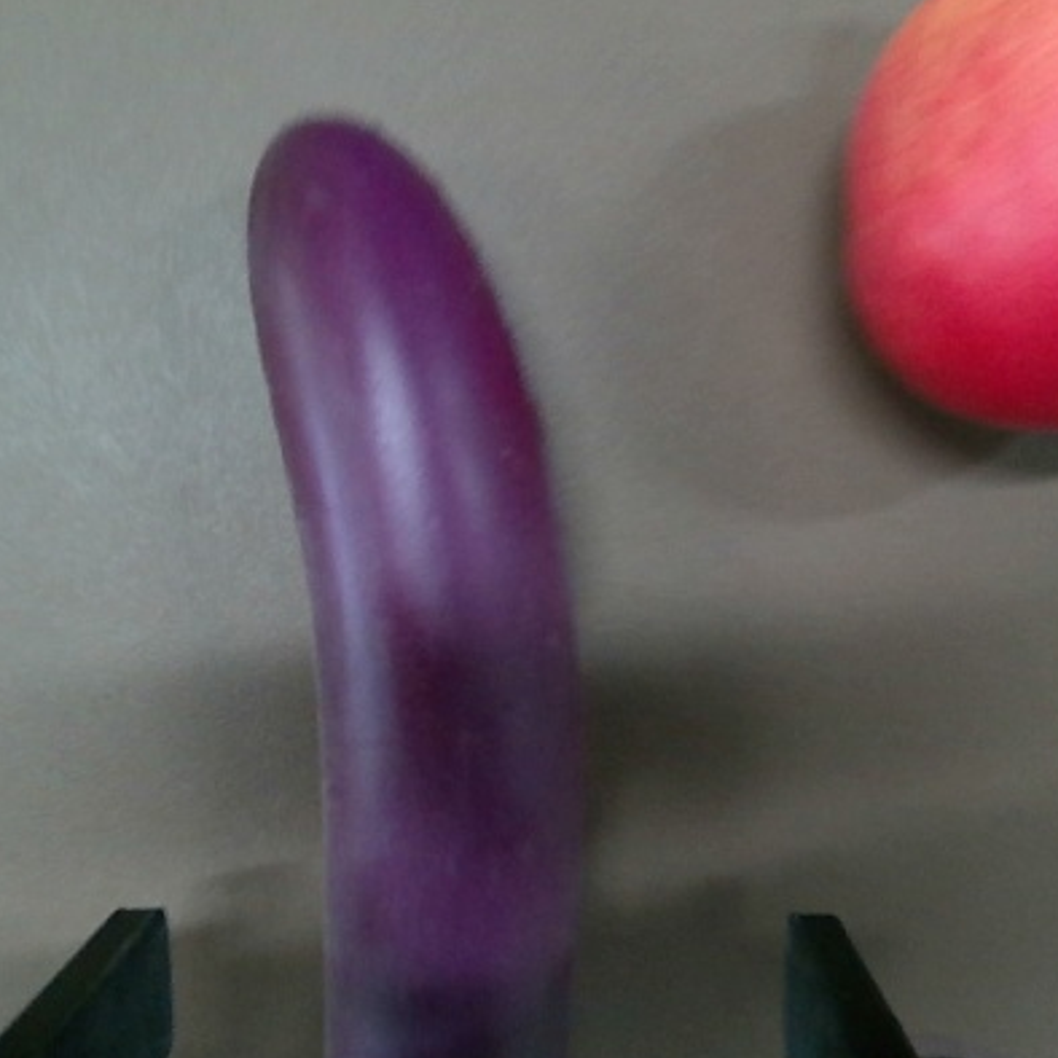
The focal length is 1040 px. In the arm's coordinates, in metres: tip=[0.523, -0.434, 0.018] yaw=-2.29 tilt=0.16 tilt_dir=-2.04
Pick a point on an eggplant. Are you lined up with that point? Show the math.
Eggplant: at (430, 747)
Where the gripper would land: (480, 936)
Gap right in the image ~ -0.007 m
Gap up in the image ~ 0.035 m
Image right, in the arm's axes = (cos(yaw), sin(yaw)) = (cos(-2.29), sin(-2.29)) = (-0.659, -0.752)
Image up, in the arm's axes = (-sin(yaw), cos(yaw)) = (0.752, -0.659)
Move = gap right * image right + gap up * image up = -0.007 * (-0.659, -0.752) + 0.035 * (0.752, -0.659) = (0.031, -0.018) m
New position = tip + move = (0.523, -0.434) + (0.031, -0.018) = (0.554, -0.452) m
Length of the move = sqrt(0.031**2 + (-0.018)**2) = 0.036 m
Lined up (within 0.02 m)? 0.036 >= 0.02, so no
